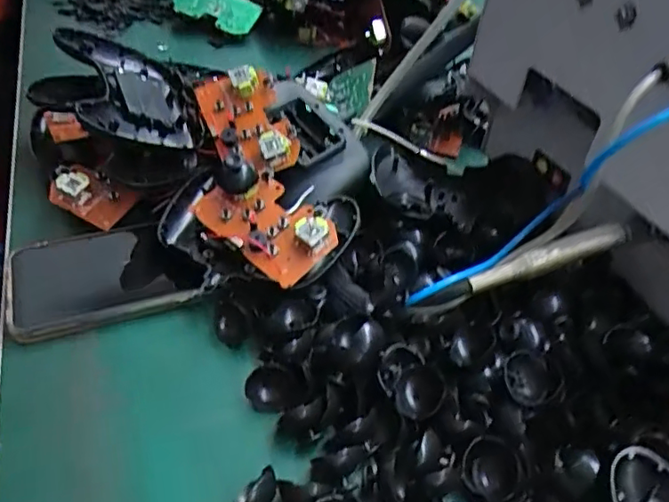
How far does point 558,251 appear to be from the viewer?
0.328 m

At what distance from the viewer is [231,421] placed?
320mm

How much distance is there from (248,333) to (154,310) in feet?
0.206

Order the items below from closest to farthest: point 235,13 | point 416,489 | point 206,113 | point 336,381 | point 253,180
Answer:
point 416,489 < point 336,381 < point 253,180 < point 206,113 < point 235,13

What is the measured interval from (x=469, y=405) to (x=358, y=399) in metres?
0.059

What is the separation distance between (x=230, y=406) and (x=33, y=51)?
0.911 meters

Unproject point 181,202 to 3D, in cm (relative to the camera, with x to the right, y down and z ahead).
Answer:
(-10.7, -3.4, 40.9)

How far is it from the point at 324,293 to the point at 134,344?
11.8cm

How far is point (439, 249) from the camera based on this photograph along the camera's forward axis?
389 mm

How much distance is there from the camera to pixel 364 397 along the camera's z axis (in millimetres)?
313

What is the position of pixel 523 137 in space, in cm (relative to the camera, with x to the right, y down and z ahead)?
(14.3, -8.6, 44.4)

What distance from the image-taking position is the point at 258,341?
1.140ft

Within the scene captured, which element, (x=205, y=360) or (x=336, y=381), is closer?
(x=336, y=381)

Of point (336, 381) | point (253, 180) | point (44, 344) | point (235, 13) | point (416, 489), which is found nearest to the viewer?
point (416, 489)

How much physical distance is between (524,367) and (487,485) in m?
0.065

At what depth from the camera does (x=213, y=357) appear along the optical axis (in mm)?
350

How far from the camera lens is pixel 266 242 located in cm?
36.5

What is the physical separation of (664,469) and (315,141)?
0.971 feet

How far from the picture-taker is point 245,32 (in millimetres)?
715

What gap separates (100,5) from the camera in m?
0.729

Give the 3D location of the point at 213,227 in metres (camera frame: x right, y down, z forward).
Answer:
(-0.080, -0.016, 0.387)

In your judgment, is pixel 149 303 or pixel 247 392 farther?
pixel 149 303
